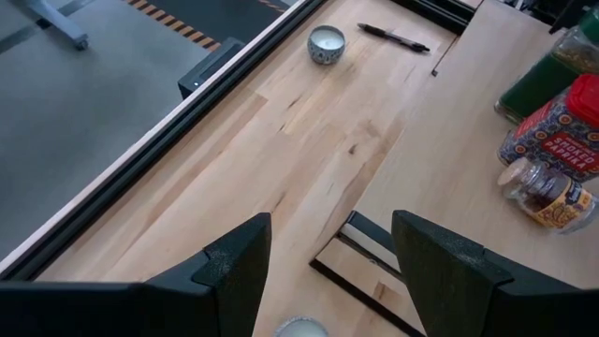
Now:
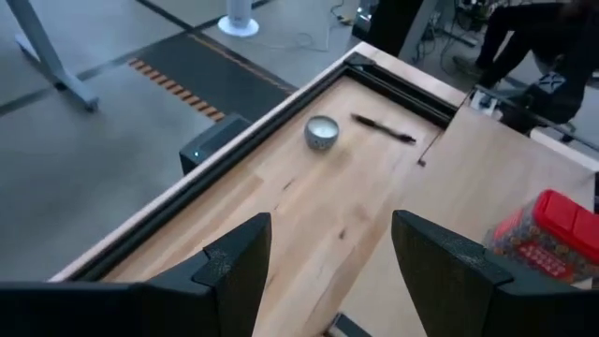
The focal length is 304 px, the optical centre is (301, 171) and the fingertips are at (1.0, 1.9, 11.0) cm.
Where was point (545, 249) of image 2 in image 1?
[575, 140]
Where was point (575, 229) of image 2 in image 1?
out of view
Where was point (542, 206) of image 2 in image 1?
[576, 92]
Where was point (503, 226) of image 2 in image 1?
[527, 122]
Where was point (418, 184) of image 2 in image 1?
[432, 96]
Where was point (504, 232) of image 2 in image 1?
[528, 128]
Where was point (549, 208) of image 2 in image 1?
[585, 93]
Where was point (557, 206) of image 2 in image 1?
[594, 89]
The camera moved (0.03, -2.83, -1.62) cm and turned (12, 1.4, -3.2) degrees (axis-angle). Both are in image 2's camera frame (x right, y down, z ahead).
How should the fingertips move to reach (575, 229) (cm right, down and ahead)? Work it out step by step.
In image 1: out of view, so can't triangulate
Depth ≈ 23.7 cm
Right of the camera ≈ 21.7 cm
Down from the camera ≈ 4.6 cm
Offset = (right, down, depth) − fingertips = (21.7, 4.6, 23.7) − (1.0, 1.9, 11.0) = (20.7, 2.7, 12.7) cm
Between the fingers? no
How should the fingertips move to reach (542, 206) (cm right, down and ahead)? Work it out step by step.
In image 1: (576, 92)
Lens distortion: small
Corrected for the turn = (576, 92) rotated by (-12, -1.4, 3.2) degrees = (558, 173)
Disparity in y = 173 − 206 = -33 px
Pixels from centre = 173 − 171 = 2 px
Depth = (focal length × move down − pixels from centre × move ahead) ÷ disparity = (304 × (-2.83) − 2 × (-1.62)) ÷ (-33) = (-860.32 − (-3.24)) ÷ (-33) = -857.08 ÷ (-33) = 26.0 cm
Right of the camera ≈ 20.9 cm
Down from the camera ≈ 3.1 cm
Offset = (right, down, depth) − fingertips = (20.9, 3.1, 26.0) − (1.0, 1.9, 11.0) = (19.9, 1.2, 15.0) cm
Between the fingers? no
